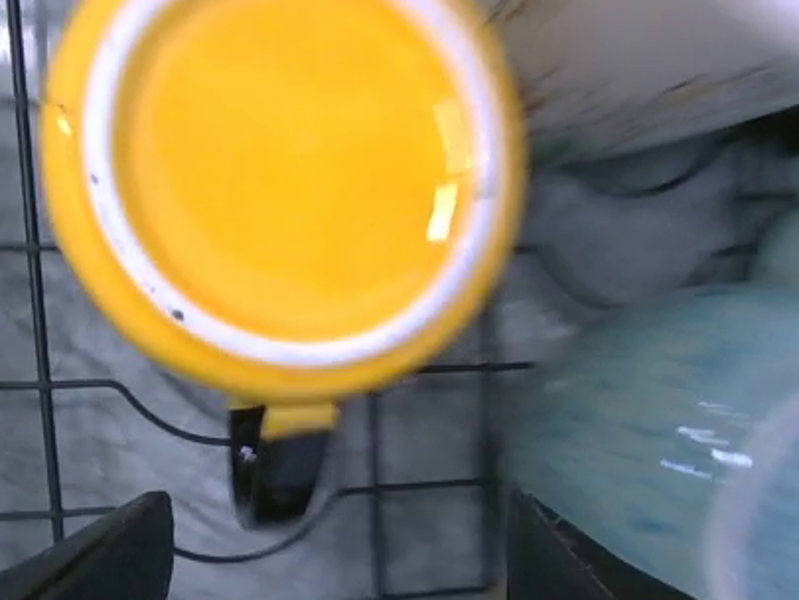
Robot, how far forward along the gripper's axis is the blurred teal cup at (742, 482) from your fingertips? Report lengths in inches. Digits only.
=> 0.4
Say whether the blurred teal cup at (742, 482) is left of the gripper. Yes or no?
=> no
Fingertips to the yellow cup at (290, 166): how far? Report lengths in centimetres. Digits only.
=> 6.4
